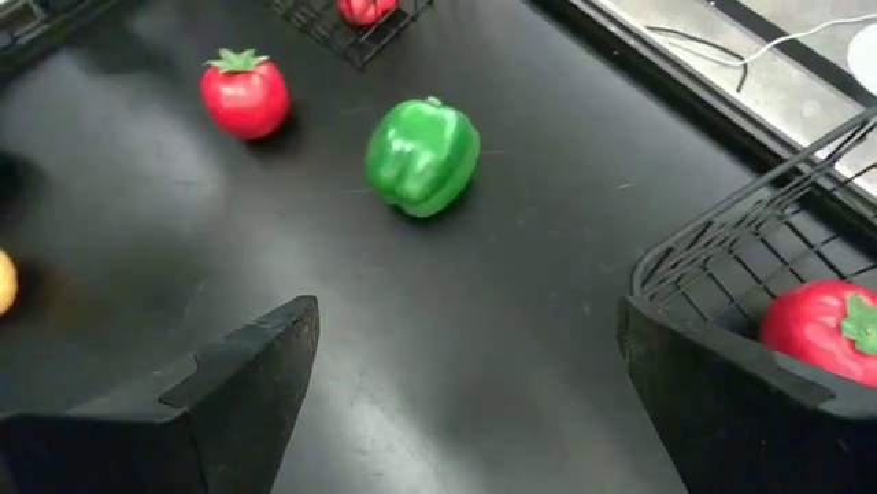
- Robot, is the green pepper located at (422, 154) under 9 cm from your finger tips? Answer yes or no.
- no
